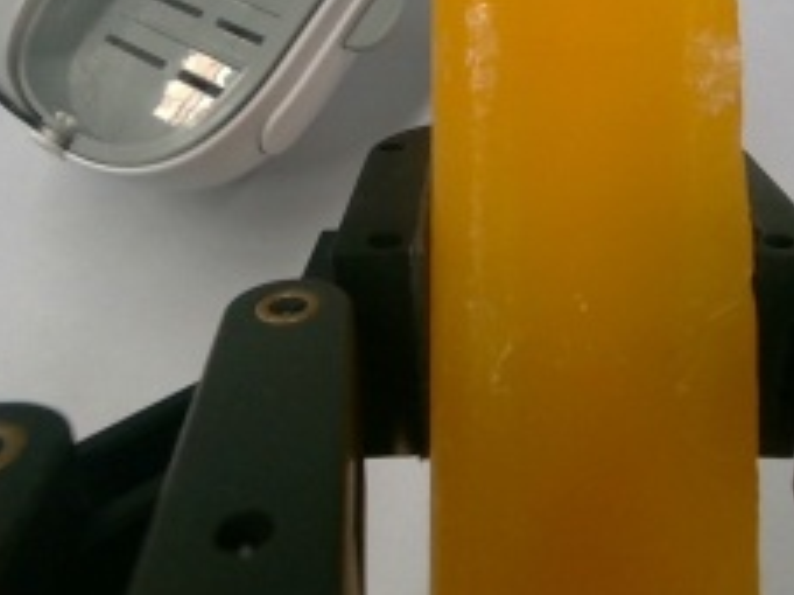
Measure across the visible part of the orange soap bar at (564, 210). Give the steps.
Actual size ≈ 3.3 cm
Opposite edges: (431, 210), (746, 210)
Size in the image = 746 - 431 = 315 px
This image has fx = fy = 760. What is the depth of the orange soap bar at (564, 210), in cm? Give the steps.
Depth = focal length * actual size / size in the image = 760 * 3.3 / 315 = 8.0 cm
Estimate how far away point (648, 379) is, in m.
0.08
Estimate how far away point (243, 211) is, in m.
0.22
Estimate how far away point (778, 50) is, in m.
0.23
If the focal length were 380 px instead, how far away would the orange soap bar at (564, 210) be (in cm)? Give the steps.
Depth = focal length * actual size / size in the image = 380 * 3.3 / 315 = 4.0 cm
